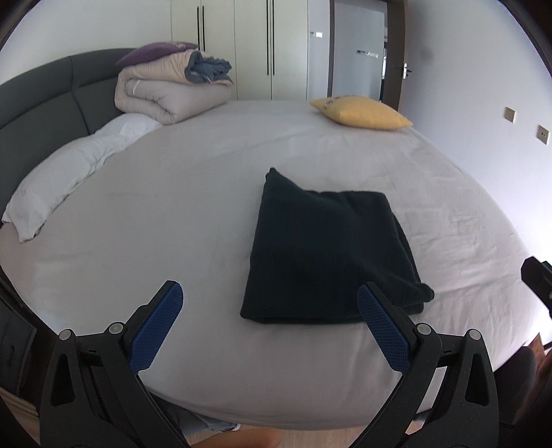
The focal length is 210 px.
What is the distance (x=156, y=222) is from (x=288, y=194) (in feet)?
0.843

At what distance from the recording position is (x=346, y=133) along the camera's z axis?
732 mm

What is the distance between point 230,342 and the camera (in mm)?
203

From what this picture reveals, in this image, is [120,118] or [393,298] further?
[120,118]

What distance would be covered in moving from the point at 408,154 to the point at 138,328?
0.811 meters

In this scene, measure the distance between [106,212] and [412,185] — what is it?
761 millimetres

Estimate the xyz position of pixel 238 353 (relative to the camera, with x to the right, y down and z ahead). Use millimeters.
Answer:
(-34, 135, 194)

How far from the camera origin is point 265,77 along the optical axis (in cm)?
202.9

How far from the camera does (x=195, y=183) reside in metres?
0.475

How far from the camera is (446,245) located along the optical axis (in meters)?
0.288

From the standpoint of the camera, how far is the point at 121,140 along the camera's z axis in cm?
79.6

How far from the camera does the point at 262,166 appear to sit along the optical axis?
1.702 feet

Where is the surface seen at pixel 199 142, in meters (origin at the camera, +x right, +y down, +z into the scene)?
(-0.250, -0.290, 0.691)

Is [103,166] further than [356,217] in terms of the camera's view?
Yes

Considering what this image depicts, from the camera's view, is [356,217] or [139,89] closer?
[356,217]

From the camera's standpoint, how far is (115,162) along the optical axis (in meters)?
0.652

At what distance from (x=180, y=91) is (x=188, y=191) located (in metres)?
0.826

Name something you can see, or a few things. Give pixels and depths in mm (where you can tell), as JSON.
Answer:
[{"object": "folded dark garment", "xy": [324, 248]}, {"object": "bed", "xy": [173, 213], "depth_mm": 390}]
